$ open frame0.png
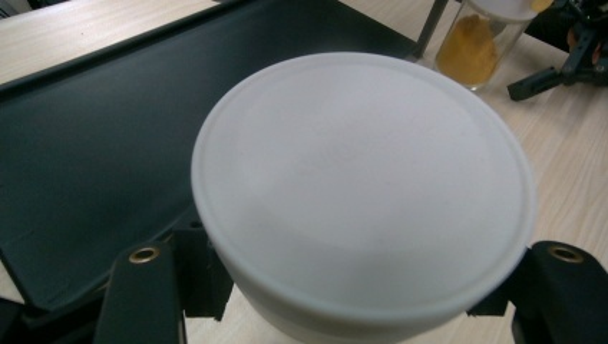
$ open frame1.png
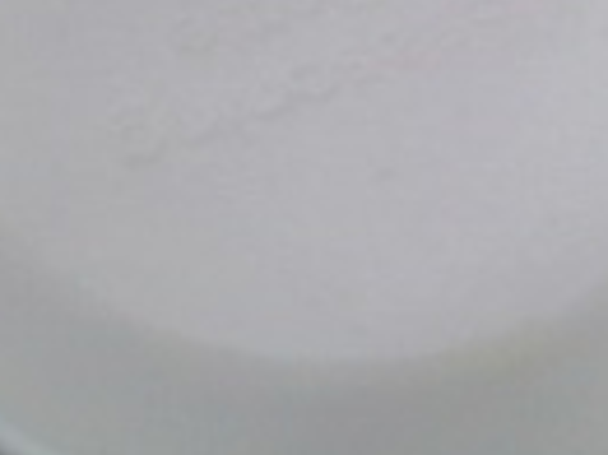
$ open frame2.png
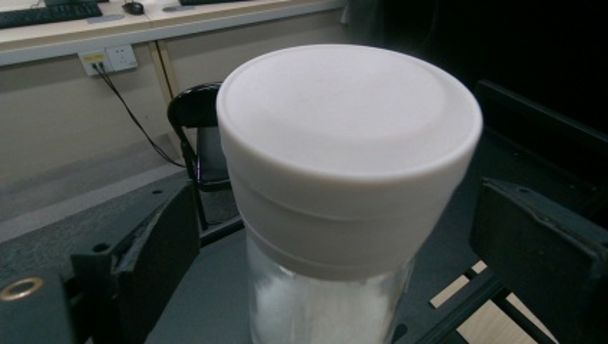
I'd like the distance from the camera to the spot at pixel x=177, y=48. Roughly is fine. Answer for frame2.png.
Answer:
The depth is 183 cm.
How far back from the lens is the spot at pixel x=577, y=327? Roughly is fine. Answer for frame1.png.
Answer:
It's 7 cm away.
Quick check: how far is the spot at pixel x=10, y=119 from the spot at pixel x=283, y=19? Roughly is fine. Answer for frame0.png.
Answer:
About 30 cm.
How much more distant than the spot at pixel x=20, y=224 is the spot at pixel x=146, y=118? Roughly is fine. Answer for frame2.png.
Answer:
Approximately 40 cm.
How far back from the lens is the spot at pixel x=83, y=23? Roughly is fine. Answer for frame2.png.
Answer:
It's 160 cm away.
